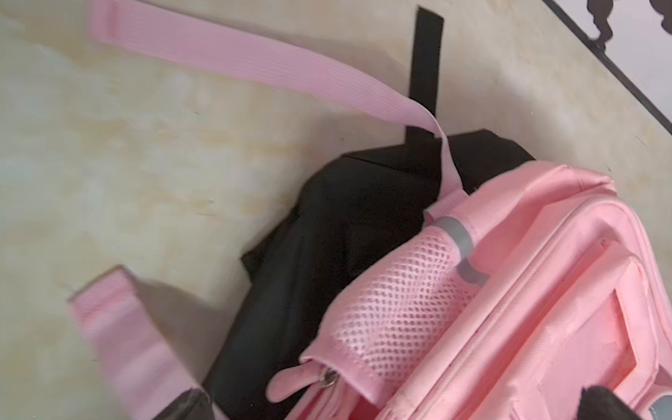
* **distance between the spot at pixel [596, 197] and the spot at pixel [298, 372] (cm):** 19.5
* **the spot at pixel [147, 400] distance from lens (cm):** 22.4
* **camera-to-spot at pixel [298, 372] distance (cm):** 19.4
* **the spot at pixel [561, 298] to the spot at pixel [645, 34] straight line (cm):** 36.1
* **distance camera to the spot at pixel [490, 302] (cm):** 19.4
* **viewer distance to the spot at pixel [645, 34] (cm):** 38.3
